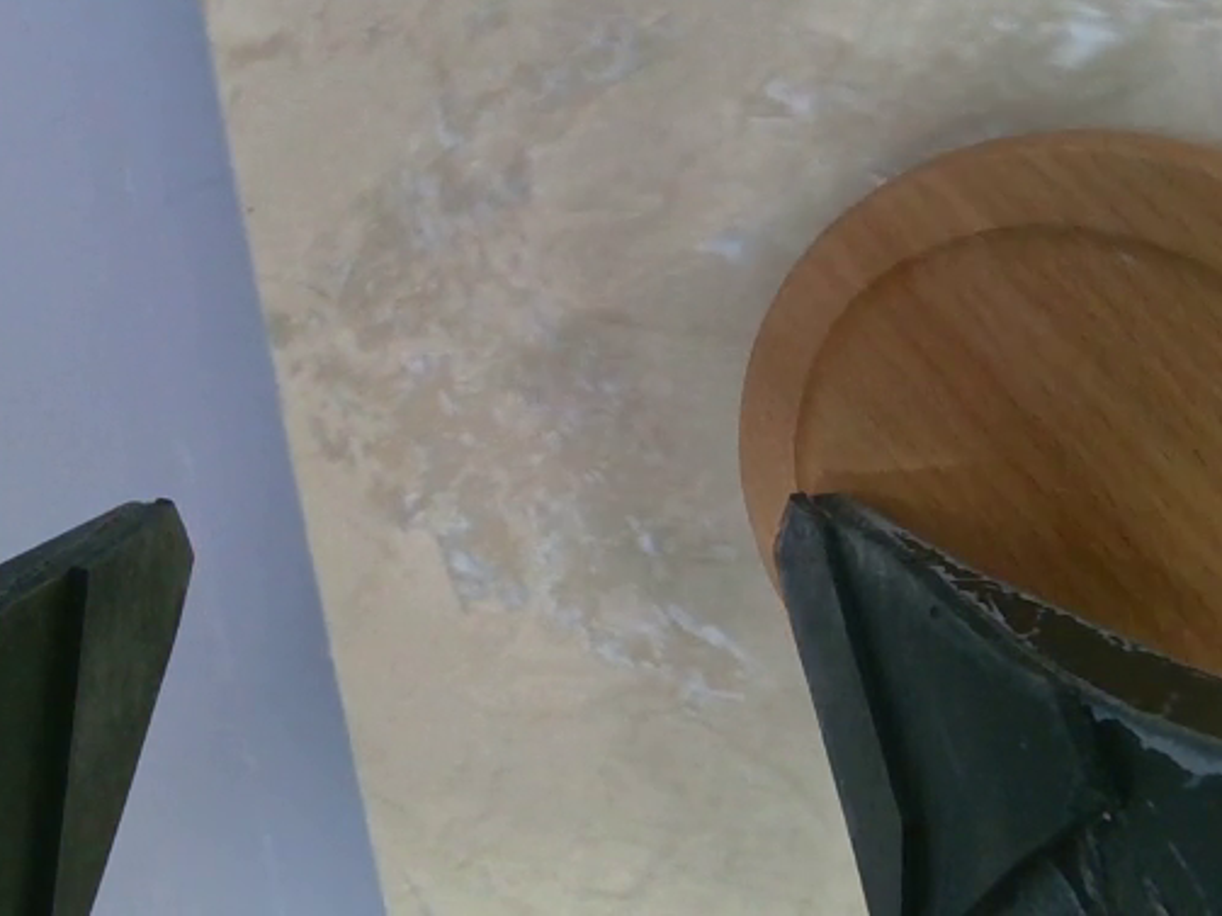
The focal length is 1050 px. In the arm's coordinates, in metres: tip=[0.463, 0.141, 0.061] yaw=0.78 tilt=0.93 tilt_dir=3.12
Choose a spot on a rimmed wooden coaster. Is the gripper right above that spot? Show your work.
Rimmed wooden coaster: at (1116, 358)
Going straight down, the gripper lands at: (659, 453)
Offset right in the image ≈ 0.070 m
Offset up in the image ≈ 0.029 m
Image right, in the arm's axes = (cos(yaw), sin(yaw)) = (cos(0.78), sin(0.78)) = (0.711, 0.703)
Image up, in the arm's axes = (-sin(yaw), cos(yaw)) = (-0.703, 0.711)
Move = offset right · image right + offset up · image up = 0.070 · (0.711, 0.703) + 0.029 · (-0.703, 0.711) = (0.029, 0.070) m
New position = tip + move = (0.463, 0.141) + (0.029, 0.070) = (0.492, 0.211) m
Length of the move = √(0.029² + 0.070²) = 0.076 m
Lined up (within 0.02 m)? 0.076 ≥ 0.02, so no
